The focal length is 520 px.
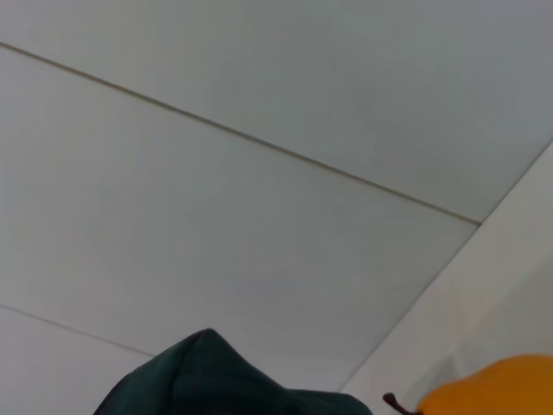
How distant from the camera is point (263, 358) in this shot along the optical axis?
63.2 cm

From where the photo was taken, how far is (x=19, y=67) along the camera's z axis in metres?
0.42

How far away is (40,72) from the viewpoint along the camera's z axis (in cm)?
42.0

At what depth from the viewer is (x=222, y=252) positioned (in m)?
0.52

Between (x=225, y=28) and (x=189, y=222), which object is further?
(x=189, y=222)

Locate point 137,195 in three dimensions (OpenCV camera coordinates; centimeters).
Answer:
(-13.5, -1.3, 48.9)

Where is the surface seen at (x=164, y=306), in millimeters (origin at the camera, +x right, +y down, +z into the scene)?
(-133, 110, 592)

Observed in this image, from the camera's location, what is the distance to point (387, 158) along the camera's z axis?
1.414ft

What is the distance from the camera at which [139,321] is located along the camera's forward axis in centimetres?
61.7

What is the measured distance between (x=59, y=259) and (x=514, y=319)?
44.6 cm

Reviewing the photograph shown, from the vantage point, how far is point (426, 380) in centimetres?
47.2

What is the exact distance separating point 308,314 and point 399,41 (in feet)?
1.02

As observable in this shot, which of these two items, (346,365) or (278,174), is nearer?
(278,174)

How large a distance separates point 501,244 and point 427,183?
76 millimetres

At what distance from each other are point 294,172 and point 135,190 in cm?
15.1

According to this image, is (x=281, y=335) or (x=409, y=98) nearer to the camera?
(x=409, y=98)

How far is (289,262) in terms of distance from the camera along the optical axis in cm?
52.1

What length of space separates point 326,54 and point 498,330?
0.798 ft

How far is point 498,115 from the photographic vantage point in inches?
15.66

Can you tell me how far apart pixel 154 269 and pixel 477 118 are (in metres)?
0.35

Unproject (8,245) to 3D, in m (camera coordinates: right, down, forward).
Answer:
(-0.291, 0.039, 0.561)
